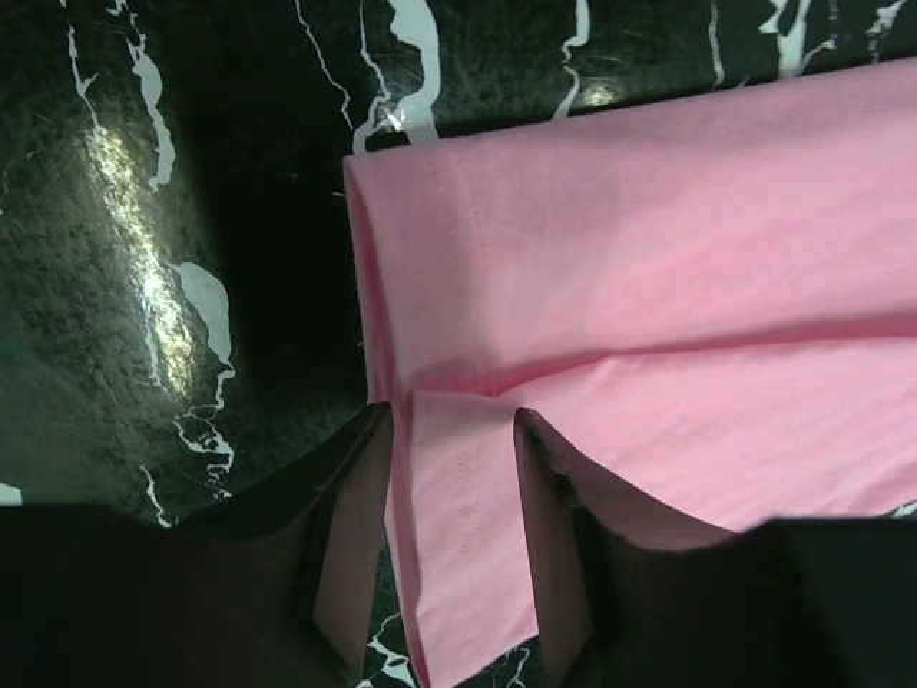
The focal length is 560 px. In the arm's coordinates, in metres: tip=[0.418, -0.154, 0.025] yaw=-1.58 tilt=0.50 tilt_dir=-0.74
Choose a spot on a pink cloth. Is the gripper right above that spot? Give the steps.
Pink cloth: at (679, 278)
Going straight down, the gripper lands at: (449, 414)
Offset right in the image ≈ 0.073 m
Offset up in the image ≈ 0.029 m
Image right, in the arm's axes = (cos(yaw), sin(yaw)) = (cos(-1.58), sin(-1.58)) = (-0.009, -1.000)
Image up, in the arm's axes = (-sin(yaw), cos(yaw)) = (1.000, -0.009)
Move = offset right × image right + offset up × image up = 0.073 × (-0.009, -1.000) + 0.029 × (1.000, -0.009) = (0.028, -0.073) m
Target = tip + move = (0.418, -0.154) + (0.028, -0.073) = (0.446, -0.227) m
Distance to move = √(0.028² + (-0.073)²) = 0.078 m
Lined up (within 0.02 m)? 0.078 ≥ 0.02, so no
